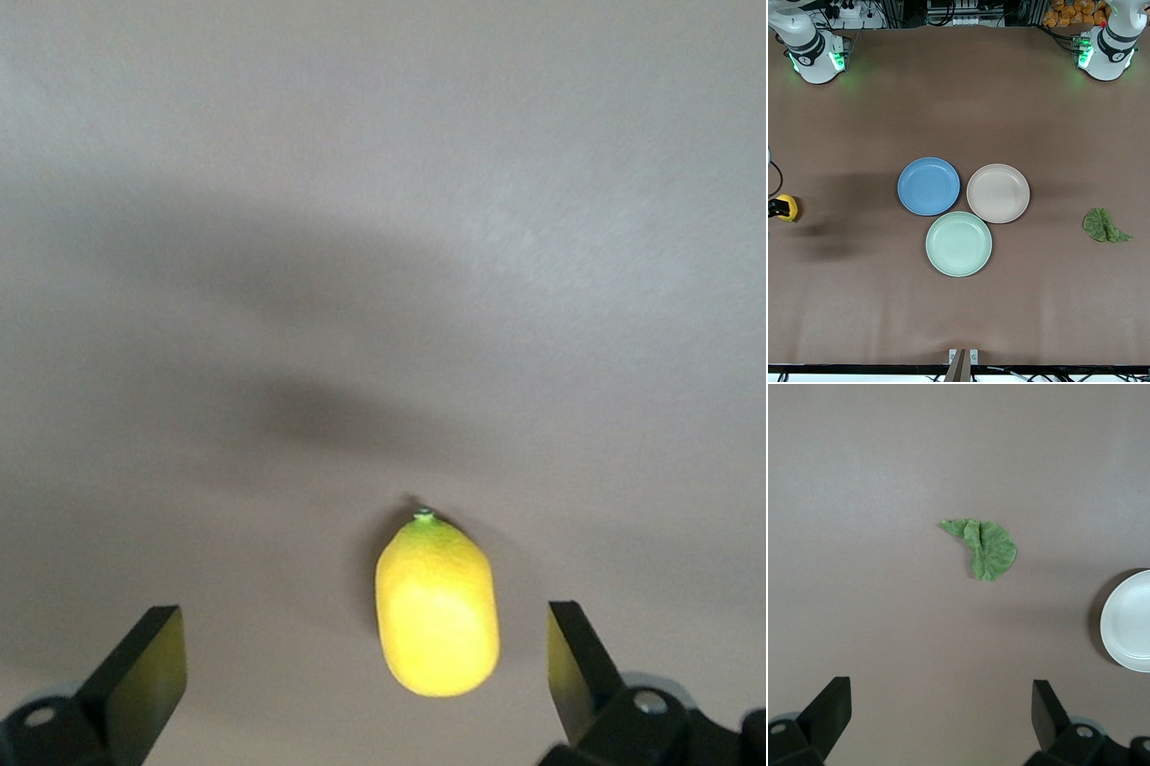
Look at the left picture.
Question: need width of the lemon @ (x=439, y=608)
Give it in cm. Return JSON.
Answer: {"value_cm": 5.5}

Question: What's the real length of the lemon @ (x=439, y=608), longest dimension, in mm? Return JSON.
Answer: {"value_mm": 89}

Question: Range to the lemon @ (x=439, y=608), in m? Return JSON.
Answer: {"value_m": 0.269}

